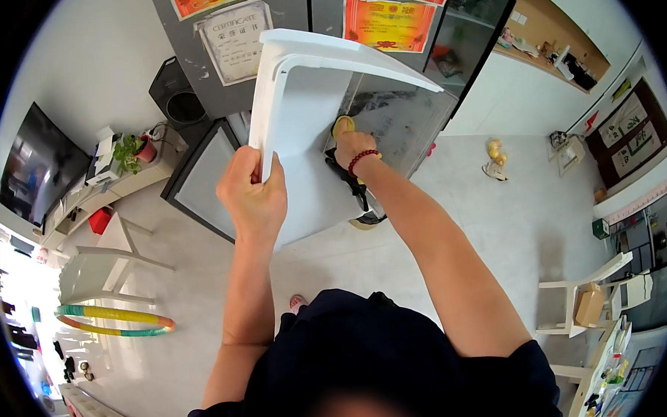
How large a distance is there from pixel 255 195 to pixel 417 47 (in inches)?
30.03

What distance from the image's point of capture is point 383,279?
4.401 ft

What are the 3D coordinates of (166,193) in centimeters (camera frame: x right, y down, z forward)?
(-58.6, -5.8, 65.9)

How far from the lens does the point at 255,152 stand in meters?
0.212

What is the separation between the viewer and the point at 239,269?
0.258 m

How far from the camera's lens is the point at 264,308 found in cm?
28.0

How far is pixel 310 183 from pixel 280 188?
0.260 meters

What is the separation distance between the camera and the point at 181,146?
1.432 m

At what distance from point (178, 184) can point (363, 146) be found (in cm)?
65.1

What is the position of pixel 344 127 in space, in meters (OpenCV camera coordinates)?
(0.025, -0.182, 0.501)

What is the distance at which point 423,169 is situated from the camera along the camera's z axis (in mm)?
1671

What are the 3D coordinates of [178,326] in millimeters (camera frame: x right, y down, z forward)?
(-1132, 847, 1241)

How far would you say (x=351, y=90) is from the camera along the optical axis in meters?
0.475

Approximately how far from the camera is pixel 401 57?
0.631 meters

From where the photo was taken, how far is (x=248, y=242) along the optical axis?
24.5 centimetres
